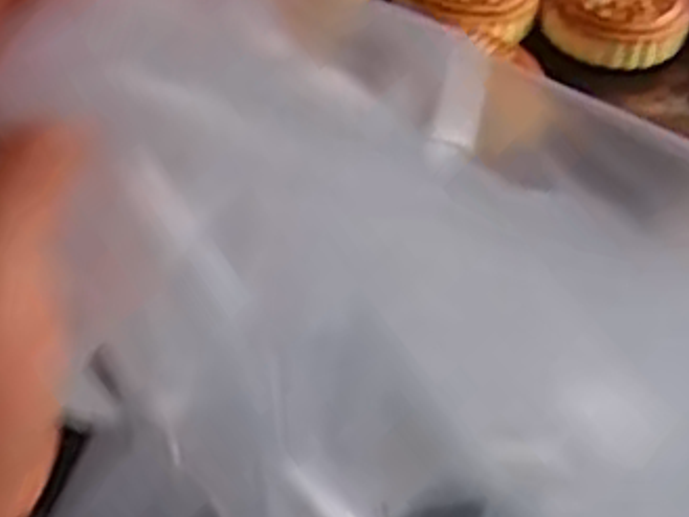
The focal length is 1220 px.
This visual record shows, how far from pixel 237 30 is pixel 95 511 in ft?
0.61

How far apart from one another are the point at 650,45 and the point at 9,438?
0.50 metres

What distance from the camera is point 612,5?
0.65m

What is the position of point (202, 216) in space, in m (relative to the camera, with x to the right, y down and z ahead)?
(-0.027, -0.008, 0.230)

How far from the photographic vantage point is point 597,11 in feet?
2.11

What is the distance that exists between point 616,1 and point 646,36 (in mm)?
25

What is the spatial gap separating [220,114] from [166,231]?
0.083 ft

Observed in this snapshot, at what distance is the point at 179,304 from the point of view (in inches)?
9.79

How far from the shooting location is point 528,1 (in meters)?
0.65

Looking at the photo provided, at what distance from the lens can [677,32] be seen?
647mm

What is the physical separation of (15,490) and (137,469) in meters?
0.11

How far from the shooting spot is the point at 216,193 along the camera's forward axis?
0.23m

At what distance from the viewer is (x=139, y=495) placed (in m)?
0.35

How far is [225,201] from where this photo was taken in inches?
9.02

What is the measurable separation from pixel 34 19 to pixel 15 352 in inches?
2.25

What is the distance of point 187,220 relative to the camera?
229mm

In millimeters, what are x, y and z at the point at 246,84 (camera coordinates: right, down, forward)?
(-18, -31, 218)

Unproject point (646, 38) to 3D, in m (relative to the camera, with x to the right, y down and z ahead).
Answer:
(0.159, -0.116, 0.644)
